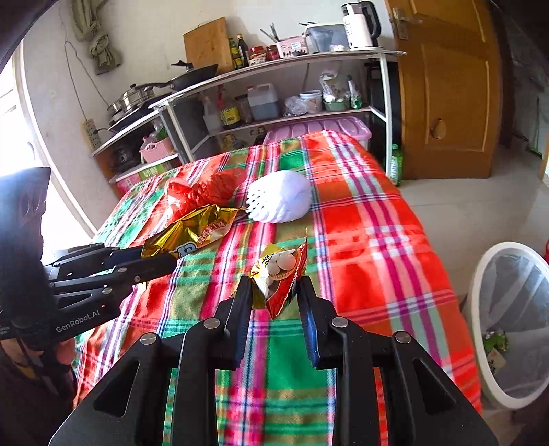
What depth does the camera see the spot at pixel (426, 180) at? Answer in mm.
995 mm.

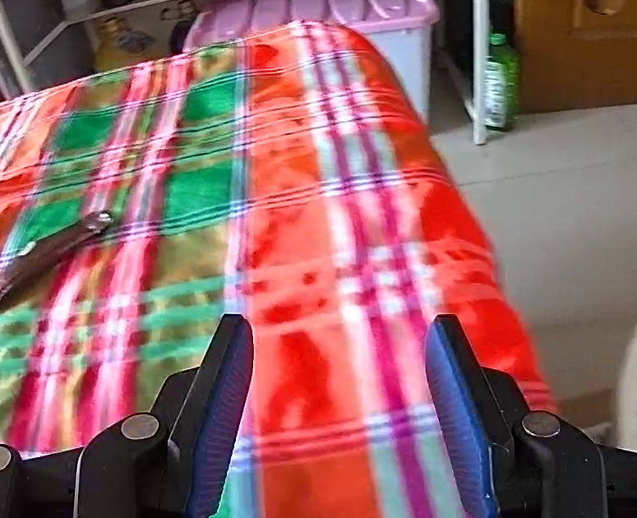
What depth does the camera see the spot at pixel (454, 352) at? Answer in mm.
102 mm.

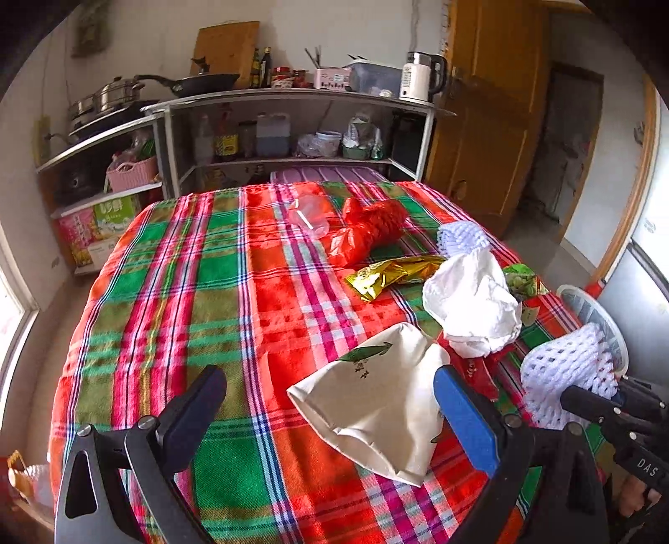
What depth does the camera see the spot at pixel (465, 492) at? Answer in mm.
106 mm.

